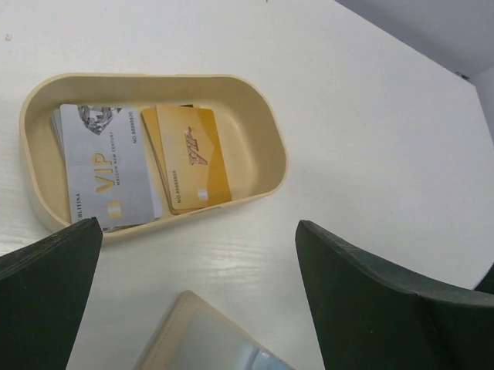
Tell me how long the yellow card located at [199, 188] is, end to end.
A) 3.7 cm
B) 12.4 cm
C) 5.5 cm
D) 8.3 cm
D
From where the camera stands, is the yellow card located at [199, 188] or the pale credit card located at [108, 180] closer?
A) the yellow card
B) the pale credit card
B
